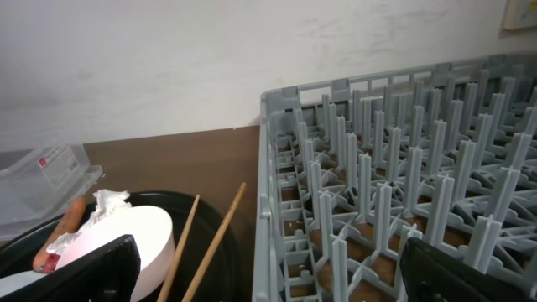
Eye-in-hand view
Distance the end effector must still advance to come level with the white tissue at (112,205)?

Approx. 9.9 inches

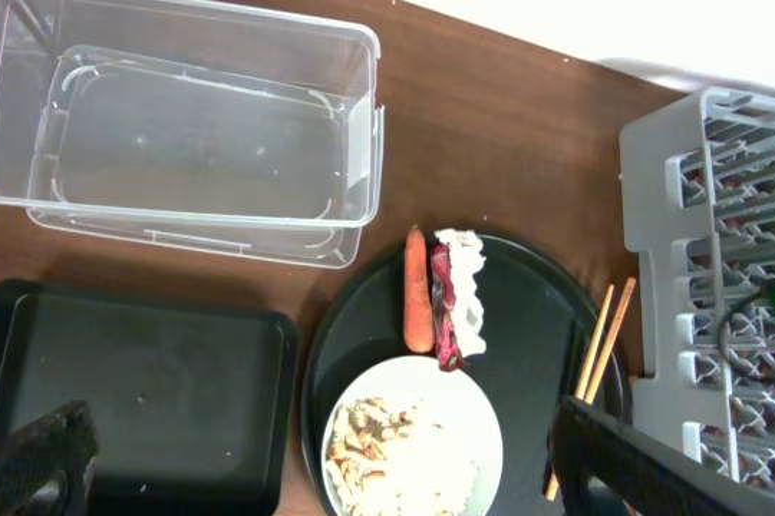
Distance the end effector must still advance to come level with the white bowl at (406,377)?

Approx. 11.7 inches

